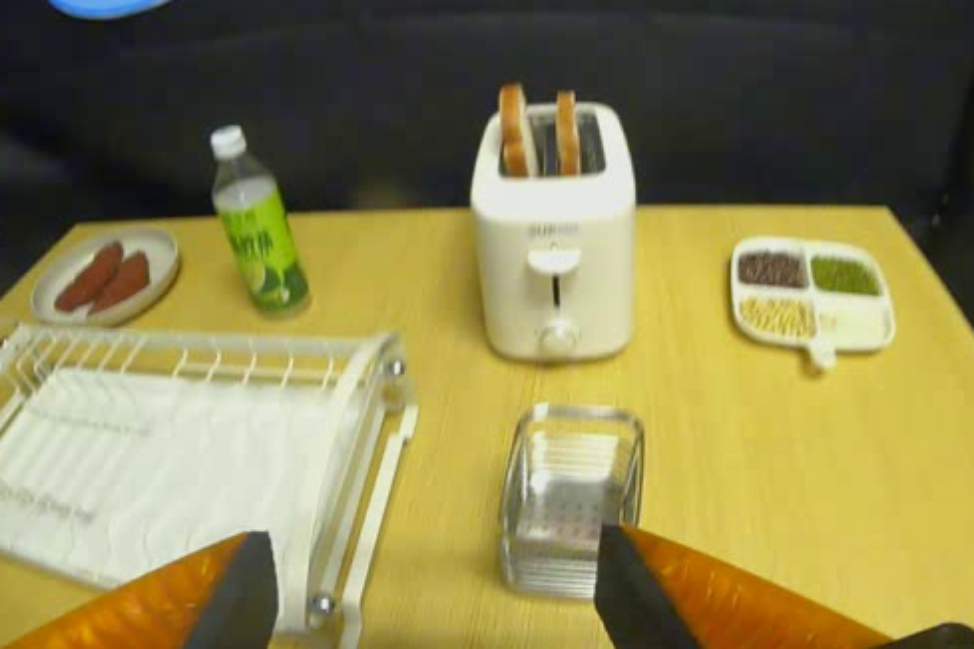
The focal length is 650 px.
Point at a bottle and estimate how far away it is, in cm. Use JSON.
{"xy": [240, 190], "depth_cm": 53.2}
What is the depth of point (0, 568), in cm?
38.4
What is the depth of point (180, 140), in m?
0.796
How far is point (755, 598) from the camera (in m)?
0.100
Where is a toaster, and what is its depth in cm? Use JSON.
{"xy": [550, 219], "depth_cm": 43.3}
